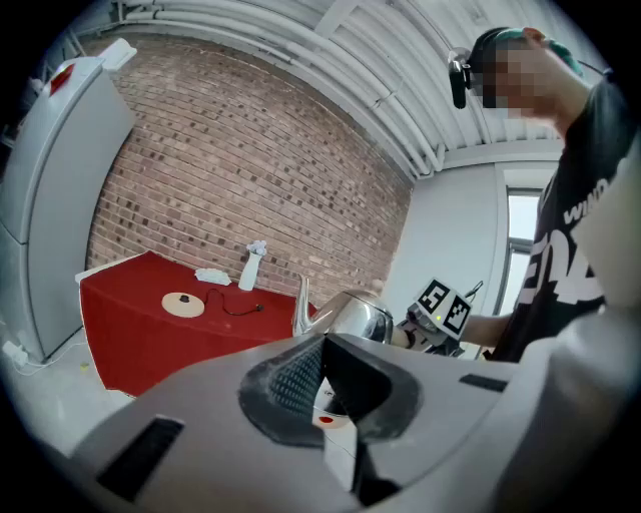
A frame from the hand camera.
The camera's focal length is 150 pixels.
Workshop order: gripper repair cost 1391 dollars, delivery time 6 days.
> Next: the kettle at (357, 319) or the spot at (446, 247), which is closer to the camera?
kettle at (357, 319)
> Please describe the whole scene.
A room with a brick wall and exposed white ceiling pipes is seen through a wide-angle lens. A table with a red cloth holds a few items, and a tall grey cabinet-like appliance stands to the left. On the right, a person in a dark printed T-shirt and headgear is near a shiny metal kettle and a device with black-and-white markers.
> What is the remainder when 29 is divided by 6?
The remainder is 5.
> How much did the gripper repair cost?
1391 dollars
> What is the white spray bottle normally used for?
Spraying liquid, such as cleaner
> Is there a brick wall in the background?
Yes, there is.
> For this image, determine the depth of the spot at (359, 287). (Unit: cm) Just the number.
156
